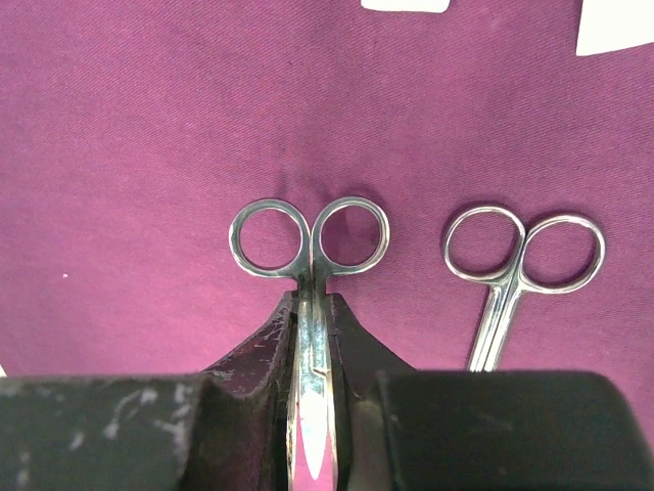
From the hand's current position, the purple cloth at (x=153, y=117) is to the left.
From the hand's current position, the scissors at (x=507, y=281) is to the right.
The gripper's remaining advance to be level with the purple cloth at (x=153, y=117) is 4 cm.
